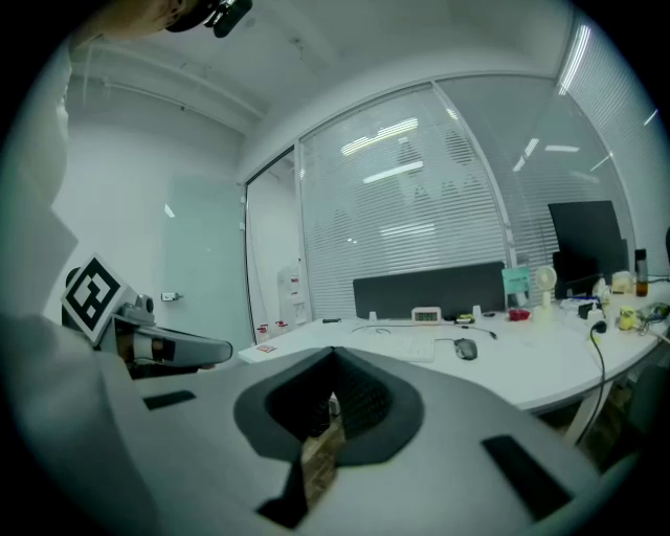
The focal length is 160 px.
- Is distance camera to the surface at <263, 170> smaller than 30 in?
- No
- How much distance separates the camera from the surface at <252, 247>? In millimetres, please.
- ~2047 mm
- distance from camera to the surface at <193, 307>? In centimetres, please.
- ~115.4 cm
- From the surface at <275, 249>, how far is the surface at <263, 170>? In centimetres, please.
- ~117.2 cm
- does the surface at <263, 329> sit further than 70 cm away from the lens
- Yes
